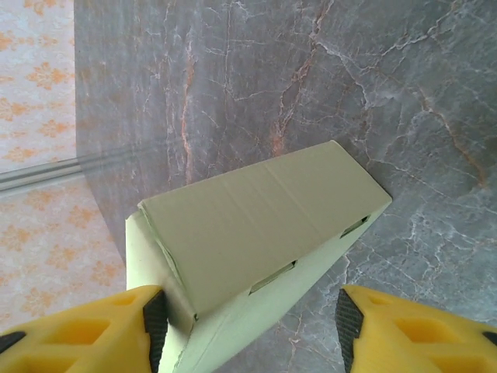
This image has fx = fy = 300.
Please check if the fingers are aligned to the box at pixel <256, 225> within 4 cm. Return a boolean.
true
